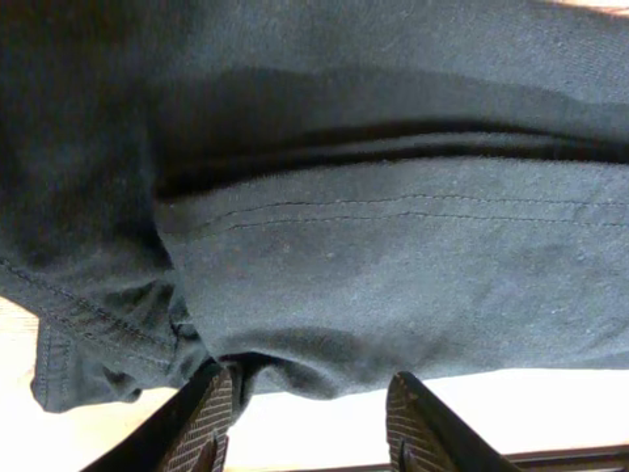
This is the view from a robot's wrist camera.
how far sideways is the black fabric at (332, 194) from the tool tip
Use mm. A rough figure will do.
right 6 mm
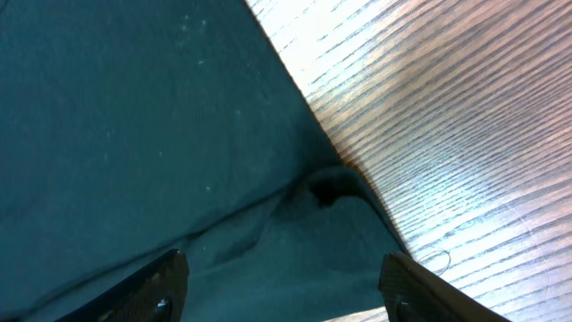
how far sideways is the black fabric at (164, 139) from the tool tip
Use mm. A rough figure will do.
left 89 mm
